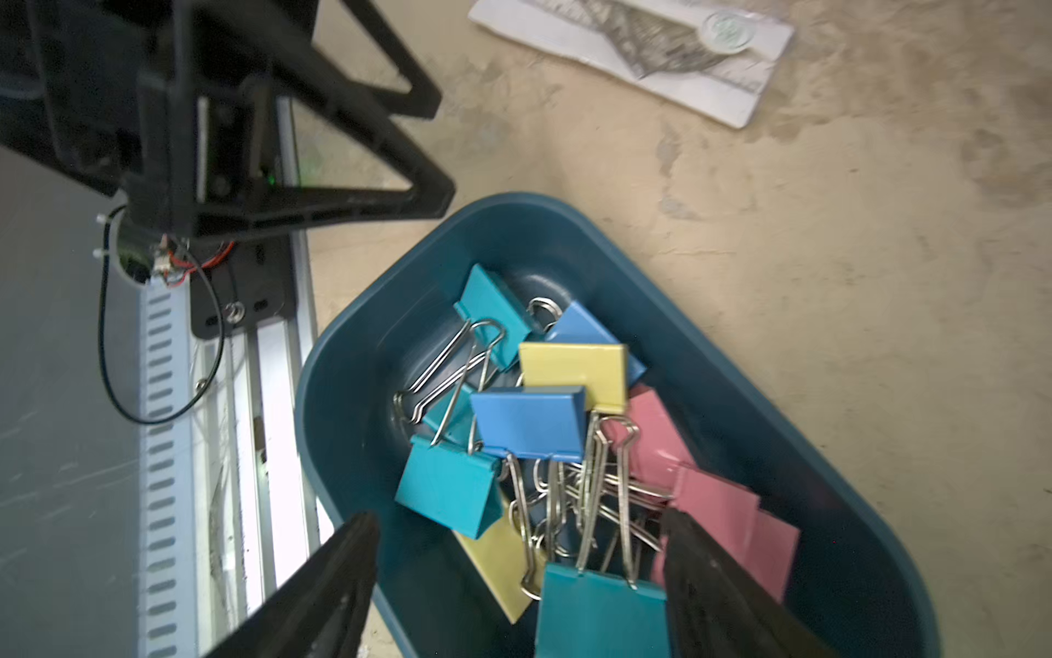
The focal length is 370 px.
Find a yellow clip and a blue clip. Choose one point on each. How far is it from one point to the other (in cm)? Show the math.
Yellow clip: pixel (556, 364), depth ≈ 18.0 cm
Blue clip: pixel (531, 421), depth ≈ 16.9 cm
Offset in the image plane ≈ 2.7 cm
Depth offset = 18.0 − 16.9 = 1.1 cm
Straight-line distance = √(offset in the image plane² + depth offset²) = √(2.7² + 1.1²) = 2.9 cm
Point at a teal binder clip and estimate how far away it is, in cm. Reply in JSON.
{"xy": [487, 298], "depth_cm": 20.9}
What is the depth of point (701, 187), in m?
0.23
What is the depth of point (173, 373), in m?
0.26
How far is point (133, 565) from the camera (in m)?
0.23
